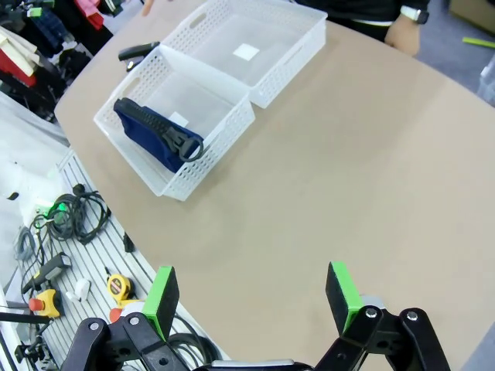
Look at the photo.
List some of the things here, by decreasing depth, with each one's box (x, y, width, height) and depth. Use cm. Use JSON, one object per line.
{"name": "black coiled cable", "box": [46, 185, 65, 60], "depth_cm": 73.1}
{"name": "black handheld tool", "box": [22, 253, 49, 41], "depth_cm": 66.5}
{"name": "black handheld tool", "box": [118, 42, 42, 30], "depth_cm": 62.4}
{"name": "yellow tape measure", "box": [108, 274, 23, 28], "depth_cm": 58.0}
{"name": "white plastic basket", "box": [94, 46, 160, 155], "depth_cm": 54.0}
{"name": "white plastic basket", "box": [163, 0, 164, 108], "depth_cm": 53.3}
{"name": "black coiled cable", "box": [167, 314, 55, 54], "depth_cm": 49.2}
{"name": "wristwatch", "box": [401, 5, 28, 20], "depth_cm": 43.3}

